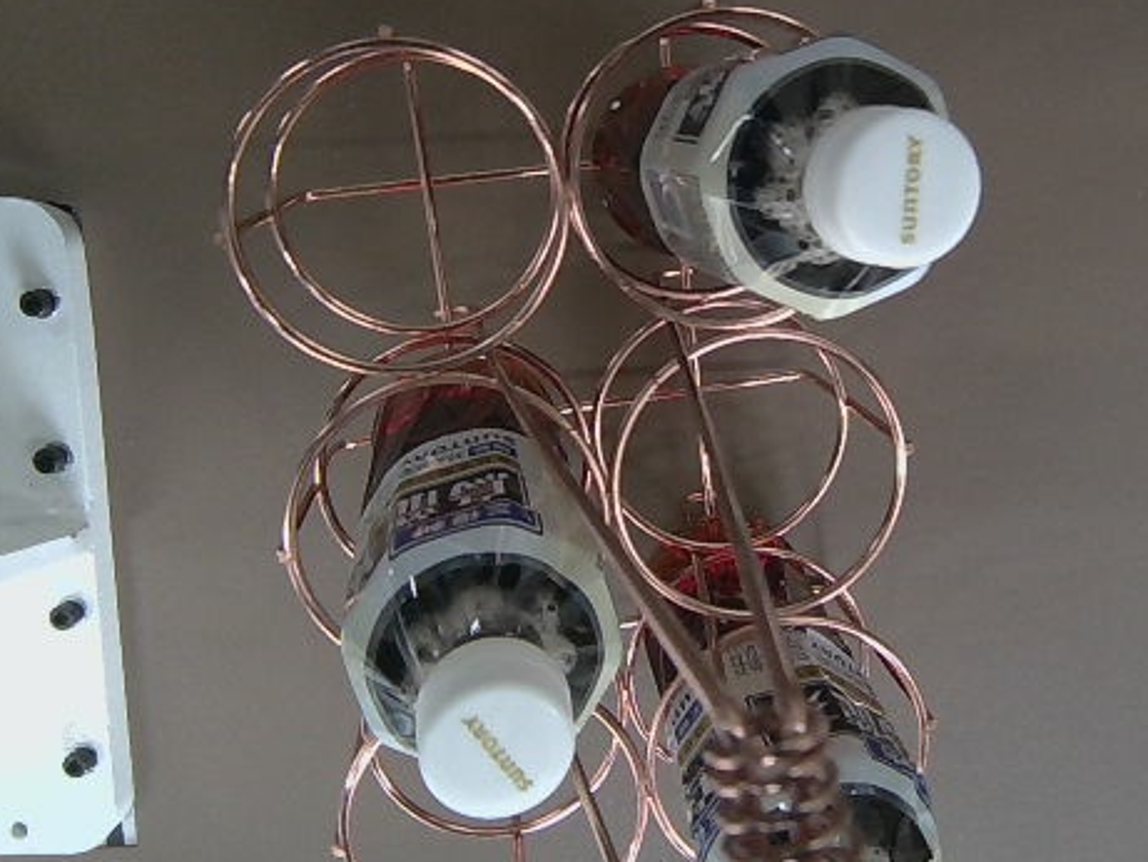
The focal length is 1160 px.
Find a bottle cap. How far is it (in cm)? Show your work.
Location: (496, 726)
Edge pixels: (495, 639), (495, 818)
Apparent span = 818 - 639 = 179 px
True span ≈ 3.5 cm
Depth = focal length * true span / apparent span = 1160 * 3.5 / 179 = 22.7 cm
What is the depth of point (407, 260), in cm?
44.6
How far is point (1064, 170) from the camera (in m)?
0.441
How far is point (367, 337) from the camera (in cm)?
44.8
